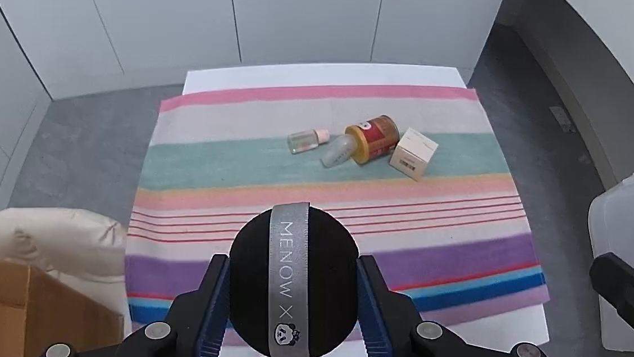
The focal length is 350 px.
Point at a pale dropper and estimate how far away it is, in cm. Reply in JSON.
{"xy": [338, 151], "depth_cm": 47.5}
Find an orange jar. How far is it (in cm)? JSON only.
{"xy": [374, 137], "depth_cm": 46.7}
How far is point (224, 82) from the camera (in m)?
0.600
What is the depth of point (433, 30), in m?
1.043
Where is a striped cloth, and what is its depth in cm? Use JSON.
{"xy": [236, 163], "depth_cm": 50.6}
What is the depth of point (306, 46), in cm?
112.4
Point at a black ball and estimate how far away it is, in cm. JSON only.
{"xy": [253, 282], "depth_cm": 11.3}
